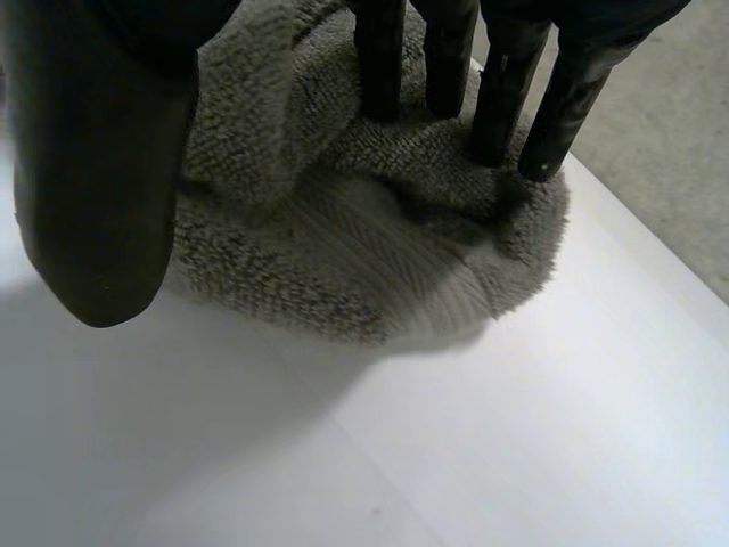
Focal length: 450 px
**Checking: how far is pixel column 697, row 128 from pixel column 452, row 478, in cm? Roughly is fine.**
My estimate is 54 cm.

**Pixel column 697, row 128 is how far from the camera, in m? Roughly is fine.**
It's about 0.49 m away.

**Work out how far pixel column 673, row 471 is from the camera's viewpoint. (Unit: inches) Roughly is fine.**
Estimated at 9 in.

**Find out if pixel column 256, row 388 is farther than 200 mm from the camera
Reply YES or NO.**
NO.

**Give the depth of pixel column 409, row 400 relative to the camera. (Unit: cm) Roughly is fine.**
Pixel column 409, row 400 sits about 15 cm away.

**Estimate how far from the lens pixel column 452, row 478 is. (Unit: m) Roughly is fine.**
Roughly 0.14 m.

